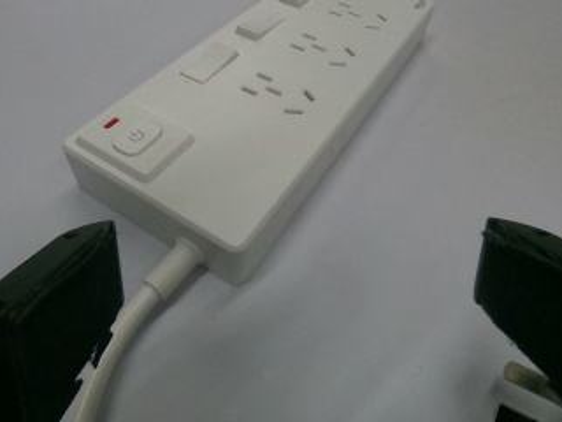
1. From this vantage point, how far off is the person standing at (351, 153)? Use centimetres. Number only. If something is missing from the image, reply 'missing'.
missing
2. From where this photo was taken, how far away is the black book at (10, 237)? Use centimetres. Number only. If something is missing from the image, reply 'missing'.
missing
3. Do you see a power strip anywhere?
yep
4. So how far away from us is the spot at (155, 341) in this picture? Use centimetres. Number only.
12.8
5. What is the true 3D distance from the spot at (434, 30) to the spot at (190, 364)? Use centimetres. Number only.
26.2
